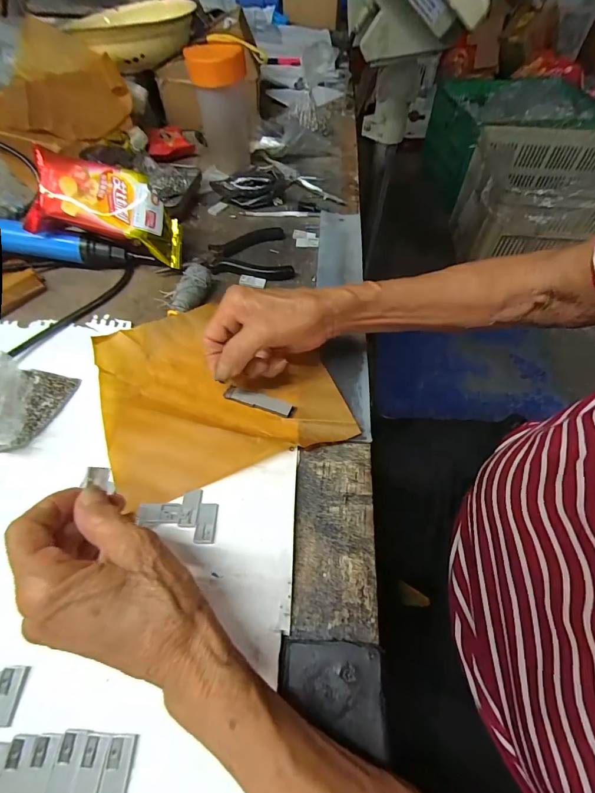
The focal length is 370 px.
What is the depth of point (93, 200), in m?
0.372
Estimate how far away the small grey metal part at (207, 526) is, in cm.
26.5
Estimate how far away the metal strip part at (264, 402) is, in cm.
32.8
